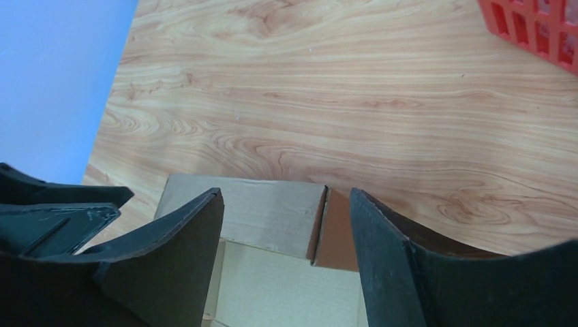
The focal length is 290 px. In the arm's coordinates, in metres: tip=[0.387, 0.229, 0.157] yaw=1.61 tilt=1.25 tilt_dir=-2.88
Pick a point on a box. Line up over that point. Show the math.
Box: at (285, 283)
Where the gripper would land: (323, 209)
Offset right in the image ≈ -0.093 m
Offset up in the image ≈ -0.056 m
Image right, in the arm's axes = (cos(yaw), sin(yaw)) = (cos(1.61), sin(1.61)) = (-0.039, 0.999)
Image up, in the arm's axes = (-sin(yaw), cos(yaw)) = (-0.999, -0.039)
Move = offset right · image right + offset up · image up = -0.093 · (-0.039, 0.999) + (-0.056) · (-0.999, -0.039) = (0.060, -0.091) m
Goal = tip + move = (0.387, 0.229) + (0.060, -0.091) = (0.447, 0.138) m
Length of the move = √(0.060² + (-0.091)²) = 0.109 m
Lined up before the move (within 0.02 m)? 0.109 ≥ 0.02, so no
